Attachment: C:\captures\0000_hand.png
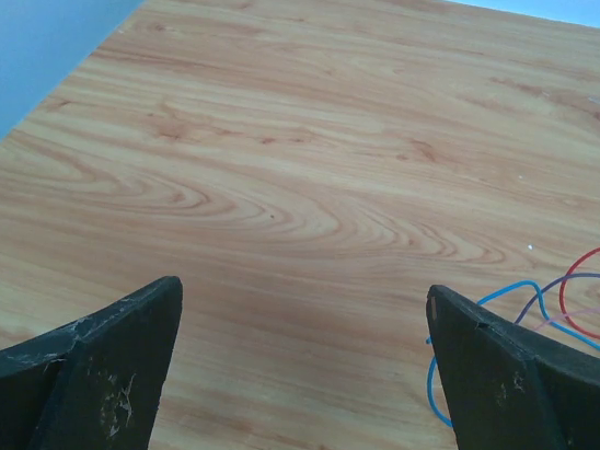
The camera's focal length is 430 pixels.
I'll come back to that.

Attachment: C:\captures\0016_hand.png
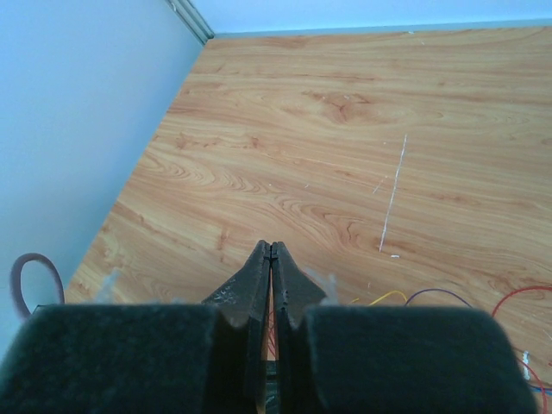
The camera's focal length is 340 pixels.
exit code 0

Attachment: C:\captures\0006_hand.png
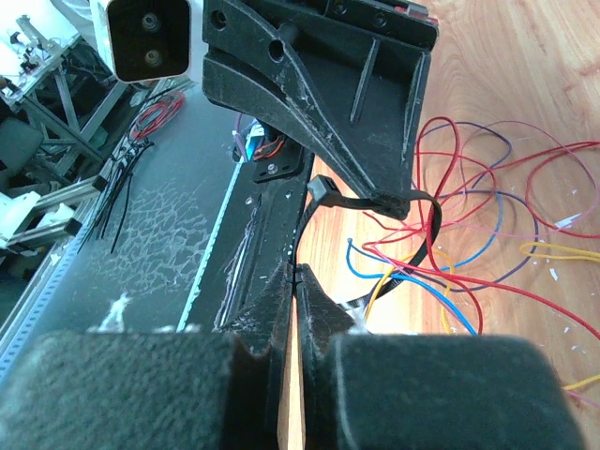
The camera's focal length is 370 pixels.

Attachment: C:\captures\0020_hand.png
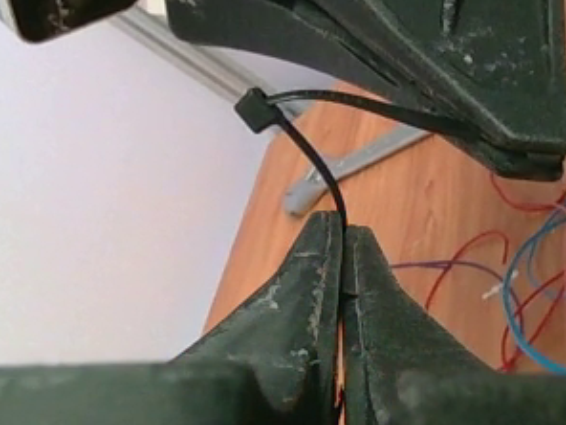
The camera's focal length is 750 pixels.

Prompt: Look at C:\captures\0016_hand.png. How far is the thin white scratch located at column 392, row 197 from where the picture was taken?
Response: Approximately 17.1 in.

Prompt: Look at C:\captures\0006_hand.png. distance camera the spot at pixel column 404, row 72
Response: Roughly 6.2 in from the viewpoint.

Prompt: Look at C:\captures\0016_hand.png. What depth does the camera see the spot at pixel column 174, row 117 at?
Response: 29.0 in or so.

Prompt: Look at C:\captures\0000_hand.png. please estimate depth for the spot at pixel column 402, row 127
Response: 12.8 in or so.

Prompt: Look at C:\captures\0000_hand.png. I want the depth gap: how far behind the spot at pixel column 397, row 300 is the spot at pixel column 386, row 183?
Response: Depth difference is 2.1 in.

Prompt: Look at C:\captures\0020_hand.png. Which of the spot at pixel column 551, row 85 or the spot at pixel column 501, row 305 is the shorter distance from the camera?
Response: The spot at pixel column 551, row 85 is nearer the lens.

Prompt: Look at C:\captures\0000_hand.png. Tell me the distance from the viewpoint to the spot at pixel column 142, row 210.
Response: Approximately 10.5 in.

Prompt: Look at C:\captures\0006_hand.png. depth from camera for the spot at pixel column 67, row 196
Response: Depth: 31.3 in.

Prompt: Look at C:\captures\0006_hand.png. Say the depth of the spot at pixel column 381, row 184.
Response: About 4.8 in from the camera.

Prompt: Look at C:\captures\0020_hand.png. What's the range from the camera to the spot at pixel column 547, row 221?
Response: I'd say 15.2 in.

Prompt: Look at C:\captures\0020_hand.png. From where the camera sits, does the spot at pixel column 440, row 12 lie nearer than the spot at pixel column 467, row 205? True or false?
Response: true

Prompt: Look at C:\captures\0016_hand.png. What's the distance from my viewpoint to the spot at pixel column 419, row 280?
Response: Estimated at 15.0 in.

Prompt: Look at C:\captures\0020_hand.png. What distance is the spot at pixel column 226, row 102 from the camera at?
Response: 37.2 in.

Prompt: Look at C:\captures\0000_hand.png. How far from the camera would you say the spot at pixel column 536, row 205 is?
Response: It's about 11.1 in away.

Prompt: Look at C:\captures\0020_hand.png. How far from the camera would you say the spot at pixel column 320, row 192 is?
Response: The spot at pixel column 320, row 192 sits about 26.5 in away.

